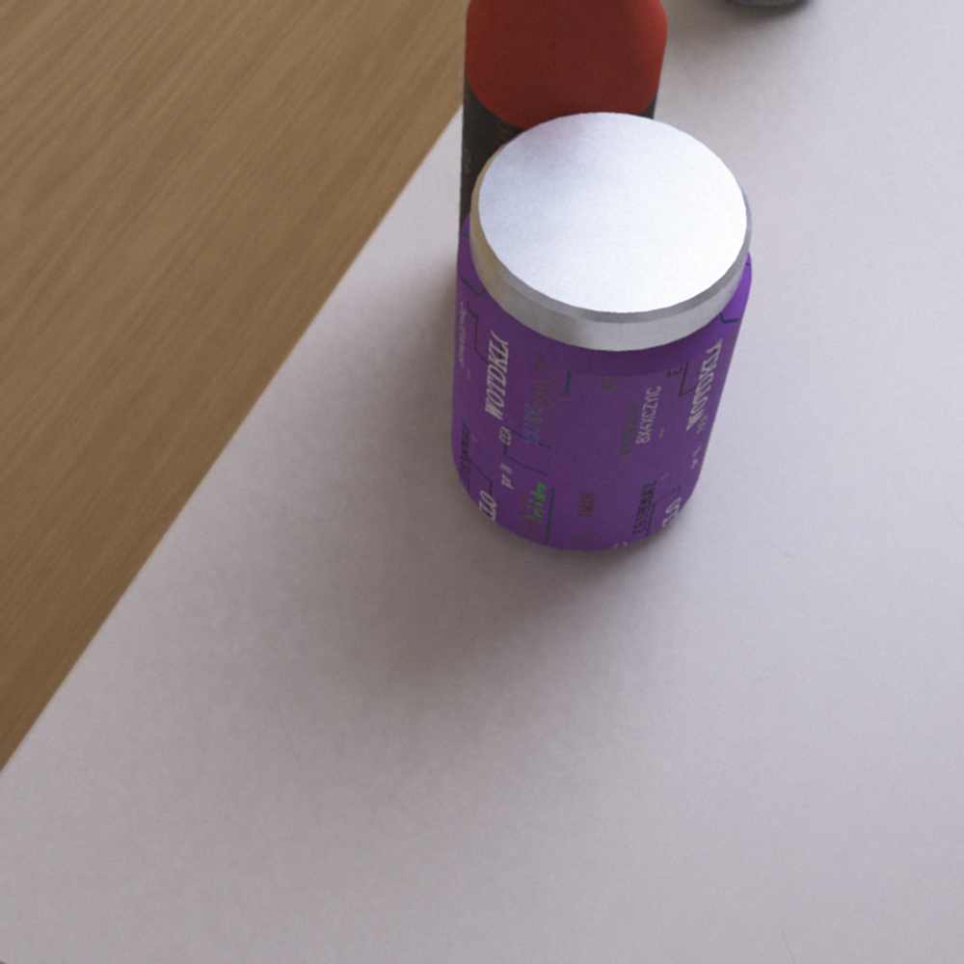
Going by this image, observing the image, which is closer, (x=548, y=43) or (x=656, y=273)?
(x=656, y=273)

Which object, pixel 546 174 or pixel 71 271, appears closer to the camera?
pixel 546 174

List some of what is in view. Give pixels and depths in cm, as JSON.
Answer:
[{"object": "jar", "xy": [595, 327], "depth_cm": 39.5}]

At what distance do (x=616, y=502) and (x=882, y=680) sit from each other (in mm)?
96

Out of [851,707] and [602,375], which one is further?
[851,707]

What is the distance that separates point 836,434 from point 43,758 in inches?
10.50

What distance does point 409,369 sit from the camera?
523 millimetres

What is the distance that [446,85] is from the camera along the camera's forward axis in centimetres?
145.7

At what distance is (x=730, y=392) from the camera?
1.714ft

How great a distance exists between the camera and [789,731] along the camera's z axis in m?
0.457

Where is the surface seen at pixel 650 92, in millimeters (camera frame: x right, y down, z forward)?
(48, -111, 450)

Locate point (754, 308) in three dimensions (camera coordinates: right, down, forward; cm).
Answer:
(9.4, -6.0, 54.2)

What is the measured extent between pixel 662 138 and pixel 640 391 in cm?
7.1

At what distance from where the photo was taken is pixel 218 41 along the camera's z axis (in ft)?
3.323

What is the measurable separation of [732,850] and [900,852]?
47 millimetres

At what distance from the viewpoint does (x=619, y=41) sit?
1.406 feet

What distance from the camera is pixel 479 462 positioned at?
468 millimetres

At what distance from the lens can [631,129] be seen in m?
0.427
